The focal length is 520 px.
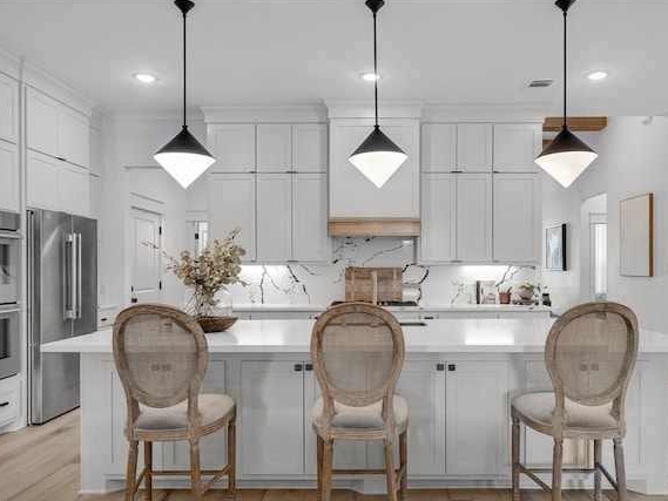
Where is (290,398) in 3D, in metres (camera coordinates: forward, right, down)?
(2.74, -0.23, 0.77)

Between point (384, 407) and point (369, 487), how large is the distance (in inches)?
34.0

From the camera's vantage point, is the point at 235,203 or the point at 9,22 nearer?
the point at 9,22

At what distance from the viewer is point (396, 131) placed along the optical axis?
490cm

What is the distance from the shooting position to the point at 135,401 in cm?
218

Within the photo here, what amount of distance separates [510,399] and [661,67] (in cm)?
293

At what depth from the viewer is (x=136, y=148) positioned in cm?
524

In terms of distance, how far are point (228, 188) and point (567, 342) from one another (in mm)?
3570

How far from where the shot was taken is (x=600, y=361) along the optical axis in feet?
7.25

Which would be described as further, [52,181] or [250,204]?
[250,204]

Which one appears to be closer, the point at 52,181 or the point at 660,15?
the point at 660,15

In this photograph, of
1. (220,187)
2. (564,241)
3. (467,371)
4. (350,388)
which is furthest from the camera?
(564,241)

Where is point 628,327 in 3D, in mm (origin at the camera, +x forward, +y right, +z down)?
(2187, 1219, 320)

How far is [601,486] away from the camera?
2.81 metres

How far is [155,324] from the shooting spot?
6.93ft

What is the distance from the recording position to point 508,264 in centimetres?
504

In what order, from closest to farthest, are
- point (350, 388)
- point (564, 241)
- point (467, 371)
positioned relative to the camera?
point (350, 388), point (467, 371), point (564, 241)

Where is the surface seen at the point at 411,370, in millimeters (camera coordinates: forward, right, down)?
(2751, 406, 627)

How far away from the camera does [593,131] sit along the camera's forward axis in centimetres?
698

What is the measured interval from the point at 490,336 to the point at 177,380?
1.59m

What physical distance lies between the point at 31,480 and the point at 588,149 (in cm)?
364

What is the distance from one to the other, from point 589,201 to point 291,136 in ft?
15.6

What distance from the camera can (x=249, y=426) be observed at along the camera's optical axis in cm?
274
